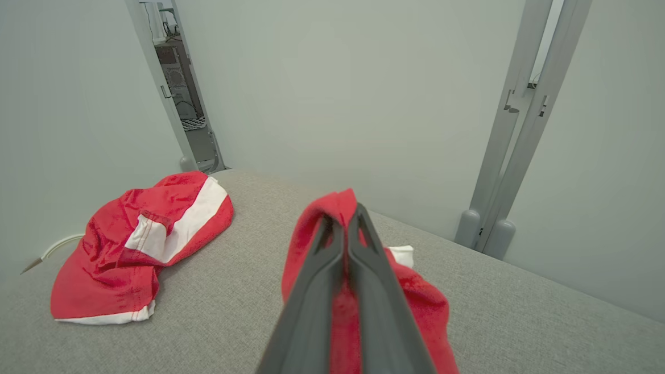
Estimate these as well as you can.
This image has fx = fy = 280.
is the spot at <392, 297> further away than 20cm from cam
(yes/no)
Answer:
no
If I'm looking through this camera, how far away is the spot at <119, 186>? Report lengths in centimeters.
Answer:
75.8
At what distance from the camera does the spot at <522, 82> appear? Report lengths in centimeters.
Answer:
45.4
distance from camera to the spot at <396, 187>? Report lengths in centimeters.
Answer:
70.8
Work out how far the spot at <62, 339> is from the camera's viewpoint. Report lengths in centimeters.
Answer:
27.9
